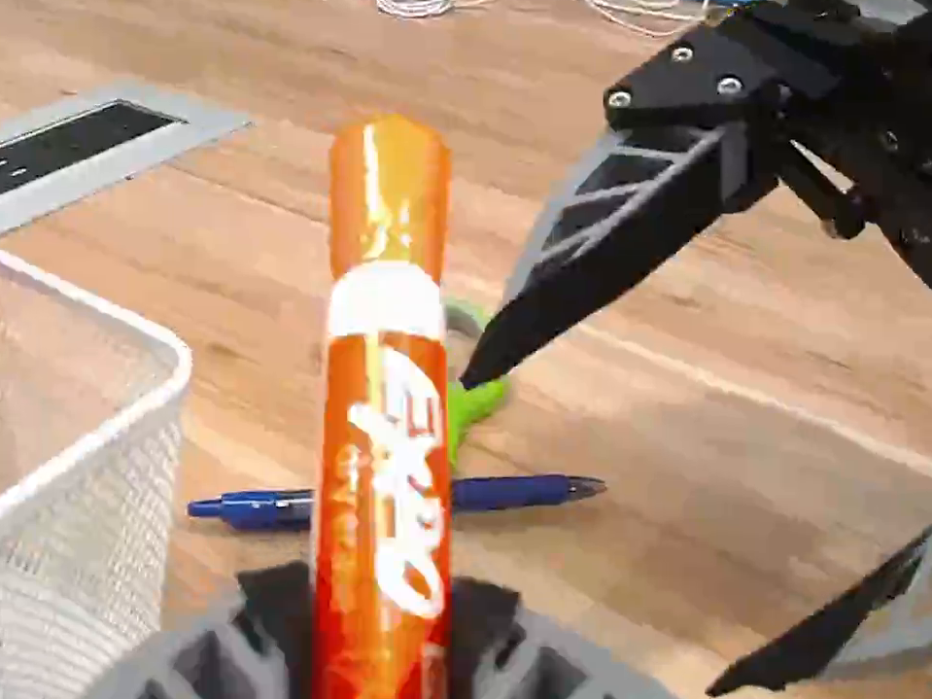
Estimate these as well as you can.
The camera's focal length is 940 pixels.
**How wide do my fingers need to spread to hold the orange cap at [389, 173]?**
1.7 cm

